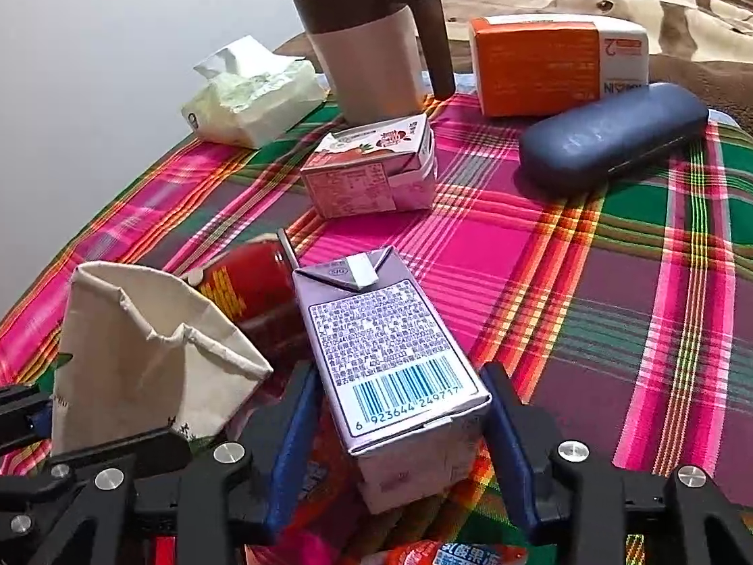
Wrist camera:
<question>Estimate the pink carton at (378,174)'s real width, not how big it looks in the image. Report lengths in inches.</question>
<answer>~3.0 in.</answer>
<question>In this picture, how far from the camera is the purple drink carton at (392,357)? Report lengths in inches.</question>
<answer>~4.1 in.</answer>
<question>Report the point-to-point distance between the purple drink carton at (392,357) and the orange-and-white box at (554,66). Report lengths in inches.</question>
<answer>~9.3 in.</answer>
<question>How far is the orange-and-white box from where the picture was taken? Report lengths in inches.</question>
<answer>~9.5 in.</answer>
